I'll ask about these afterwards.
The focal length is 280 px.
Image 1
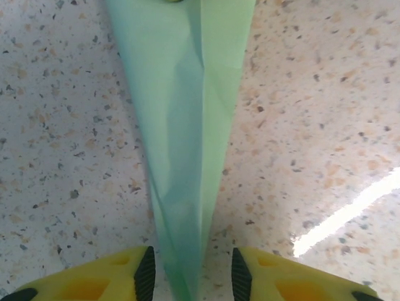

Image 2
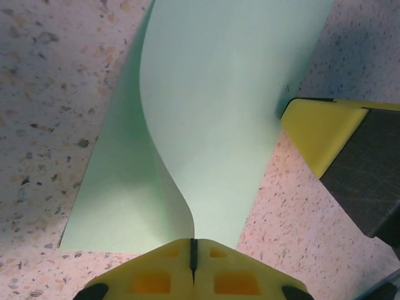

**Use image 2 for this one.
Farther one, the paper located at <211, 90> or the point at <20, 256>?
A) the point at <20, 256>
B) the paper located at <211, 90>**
B)

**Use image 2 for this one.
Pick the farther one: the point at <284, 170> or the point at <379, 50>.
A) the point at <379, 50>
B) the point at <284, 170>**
A)

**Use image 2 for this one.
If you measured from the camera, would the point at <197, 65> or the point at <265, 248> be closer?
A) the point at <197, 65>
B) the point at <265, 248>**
A)

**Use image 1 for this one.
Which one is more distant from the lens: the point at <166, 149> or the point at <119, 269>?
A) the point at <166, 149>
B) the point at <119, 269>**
A)

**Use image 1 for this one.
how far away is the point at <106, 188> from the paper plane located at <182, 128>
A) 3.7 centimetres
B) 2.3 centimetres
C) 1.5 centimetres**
A)

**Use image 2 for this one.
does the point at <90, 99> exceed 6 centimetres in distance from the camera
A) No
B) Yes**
B)

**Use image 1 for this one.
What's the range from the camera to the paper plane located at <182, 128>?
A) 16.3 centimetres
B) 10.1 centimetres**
B)

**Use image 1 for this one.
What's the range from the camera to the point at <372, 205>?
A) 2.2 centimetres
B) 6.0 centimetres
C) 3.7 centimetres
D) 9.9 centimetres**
D)

